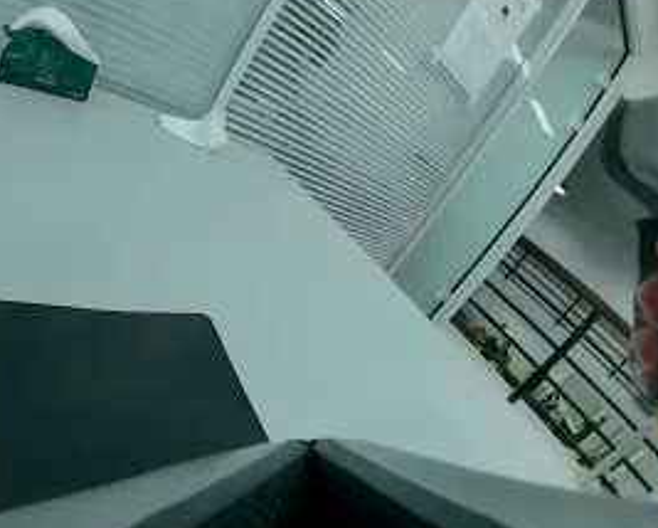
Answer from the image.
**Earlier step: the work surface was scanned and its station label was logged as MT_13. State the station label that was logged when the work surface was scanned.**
The station label was logged as MT_13.

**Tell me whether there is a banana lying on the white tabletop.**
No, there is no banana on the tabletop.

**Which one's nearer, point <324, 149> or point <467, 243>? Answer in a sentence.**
Checking point <324, 149> against point <467, 243>, the one with less depth is point <324, 149>.

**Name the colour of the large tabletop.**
White

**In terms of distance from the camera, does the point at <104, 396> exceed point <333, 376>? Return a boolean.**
False

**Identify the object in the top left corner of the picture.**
It is a green tissue box with a white tissue sticking out of the top.

